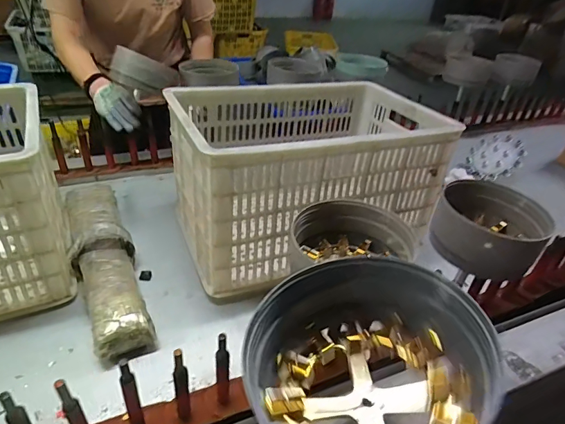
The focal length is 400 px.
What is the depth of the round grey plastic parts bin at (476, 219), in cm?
53.7
